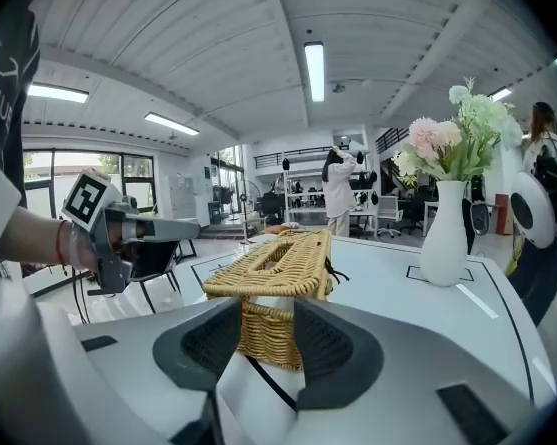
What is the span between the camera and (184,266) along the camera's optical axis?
427mm

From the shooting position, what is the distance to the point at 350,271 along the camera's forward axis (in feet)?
1.176

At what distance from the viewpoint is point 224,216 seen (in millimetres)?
5225

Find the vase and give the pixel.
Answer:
(446,230)

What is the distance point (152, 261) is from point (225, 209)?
5.351m

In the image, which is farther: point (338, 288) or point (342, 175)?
point (342, 175)

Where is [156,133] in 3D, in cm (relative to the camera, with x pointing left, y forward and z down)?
(292.9, 267.8, -219.3)

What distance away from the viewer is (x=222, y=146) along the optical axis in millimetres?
3964

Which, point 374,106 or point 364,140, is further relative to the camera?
point 364,140

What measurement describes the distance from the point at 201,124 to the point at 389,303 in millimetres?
4059

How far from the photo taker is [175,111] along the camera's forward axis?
2.120 metres

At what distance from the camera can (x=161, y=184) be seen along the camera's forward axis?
3.344 metres

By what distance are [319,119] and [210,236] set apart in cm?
436.5

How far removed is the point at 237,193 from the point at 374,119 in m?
4.623

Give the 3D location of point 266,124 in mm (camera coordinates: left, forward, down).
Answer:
(281, 3464, -2529)

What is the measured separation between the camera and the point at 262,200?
3935 millimetres

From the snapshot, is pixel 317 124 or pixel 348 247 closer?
pixel 348 247

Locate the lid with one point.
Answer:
[275,257]

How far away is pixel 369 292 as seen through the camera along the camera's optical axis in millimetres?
268
